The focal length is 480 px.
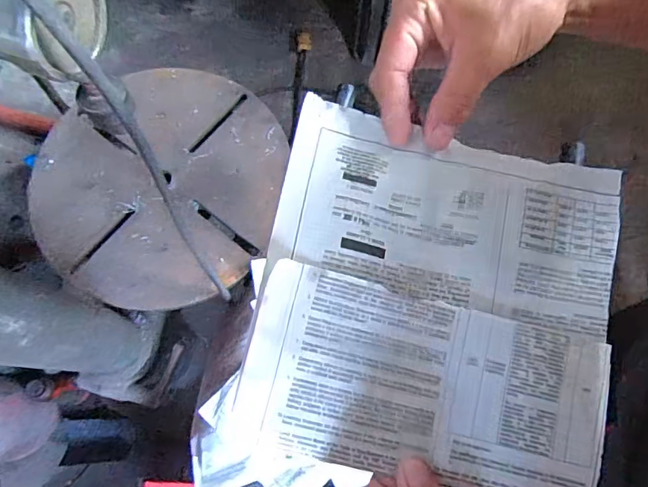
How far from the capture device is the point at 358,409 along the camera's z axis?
0.23 meters

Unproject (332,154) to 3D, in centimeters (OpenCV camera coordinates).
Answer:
(0.5, -4.7, 25.6)

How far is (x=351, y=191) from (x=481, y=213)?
7.2 centimetres

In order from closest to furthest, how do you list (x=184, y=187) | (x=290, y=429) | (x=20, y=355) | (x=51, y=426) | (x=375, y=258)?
(x=290, y=429), (x=375, y=258), (x=20, y=355), (x=184, y=187), (x=51, y=426)

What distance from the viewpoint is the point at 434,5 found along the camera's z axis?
23.2 cm

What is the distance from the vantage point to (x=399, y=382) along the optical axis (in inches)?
9.43

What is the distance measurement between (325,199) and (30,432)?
3.518 ft

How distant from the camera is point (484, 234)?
261 millimetres

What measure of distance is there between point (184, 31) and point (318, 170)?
4.806ft

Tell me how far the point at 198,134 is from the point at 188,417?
732mm

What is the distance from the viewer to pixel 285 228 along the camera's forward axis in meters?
0.24

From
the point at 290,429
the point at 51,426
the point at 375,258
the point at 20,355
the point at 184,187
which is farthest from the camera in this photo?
the point at 51,426

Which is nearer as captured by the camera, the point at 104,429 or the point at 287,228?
the point at 287,228

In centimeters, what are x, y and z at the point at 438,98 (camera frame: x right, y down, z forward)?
(5.9, -7.4, 24.8)

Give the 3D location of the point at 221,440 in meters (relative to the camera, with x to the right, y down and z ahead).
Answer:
(-0.136, 0.260, 0.639)

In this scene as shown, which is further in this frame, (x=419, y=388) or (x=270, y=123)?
(x=270, y=123)

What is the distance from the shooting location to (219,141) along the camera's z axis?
772 millimetres

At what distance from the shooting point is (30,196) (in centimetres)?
75.4

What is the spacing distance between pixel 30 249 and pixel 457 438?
0.71 m

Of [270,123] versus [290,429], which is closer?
[290,429]

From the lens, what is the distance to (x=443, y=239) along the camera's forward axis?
0.26 metres

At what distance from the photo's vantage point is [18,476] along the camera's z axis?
111.3cm

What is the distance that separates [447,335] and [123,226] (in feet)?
2.01
